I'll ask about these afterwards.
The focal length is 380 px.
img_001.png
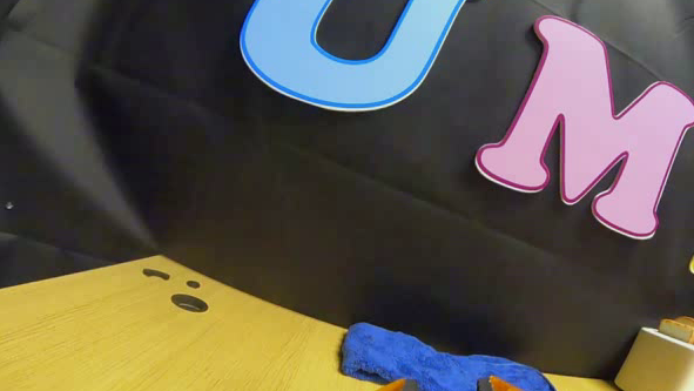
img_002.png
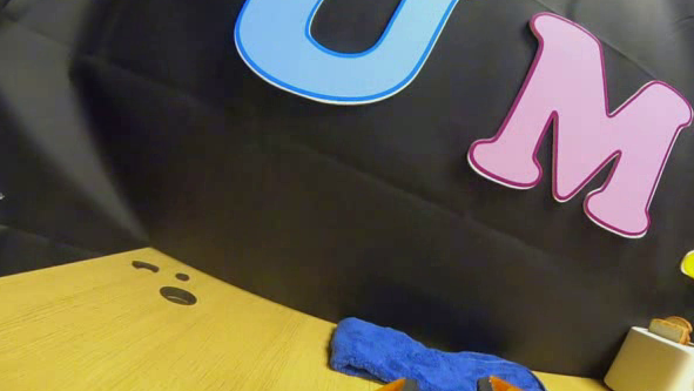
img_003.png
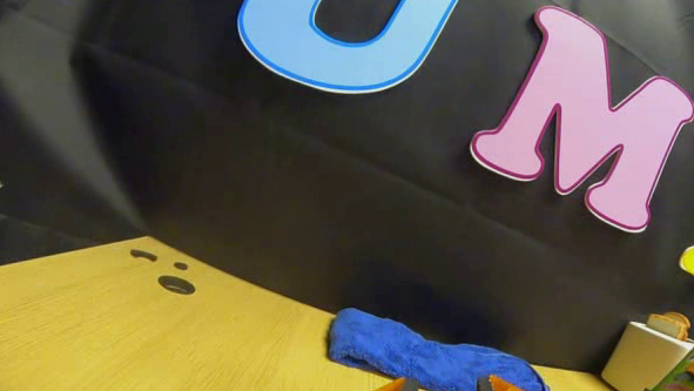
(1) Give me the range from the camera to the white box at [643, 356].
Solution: 18.3 in
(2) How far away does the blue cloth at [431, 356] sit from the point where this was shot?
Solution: 19.3 in
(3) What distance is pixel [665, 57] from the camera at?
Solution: 17.5 in
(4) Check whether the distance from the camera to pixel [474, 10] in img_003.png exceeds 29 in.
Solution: nope
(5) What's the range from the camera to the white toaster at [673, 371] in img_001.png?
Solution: 15.5 in
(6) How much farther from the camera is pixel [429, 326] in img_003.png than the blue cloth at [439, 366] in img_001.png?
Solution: 3.6 in
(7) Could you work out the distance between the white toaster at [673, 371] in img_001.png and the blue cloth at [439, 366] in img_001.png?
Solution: 17.1 in
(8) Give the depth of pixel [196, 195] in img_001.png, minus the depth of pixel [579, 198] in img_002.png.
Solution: 3.5 in
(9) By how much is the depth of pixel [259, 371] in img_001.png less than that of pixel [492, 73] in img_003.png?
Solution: 4.5 in
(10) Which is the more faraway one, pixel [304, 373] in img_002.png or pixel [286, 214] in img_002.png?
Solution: pixel [286, 214] in img_002.png
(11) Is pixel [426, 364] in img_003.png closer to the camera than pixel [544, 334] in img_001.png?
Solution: yep
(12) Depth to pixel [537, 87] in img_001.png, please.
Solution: 19.2 in
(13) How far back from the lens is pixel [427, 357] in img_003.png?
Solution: 19.0 in
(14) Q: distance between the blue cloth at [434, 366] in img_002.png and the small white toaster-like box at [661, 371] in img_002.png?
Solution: 16.6 in
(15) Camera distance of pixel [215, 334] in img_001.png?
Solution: 17.3 in
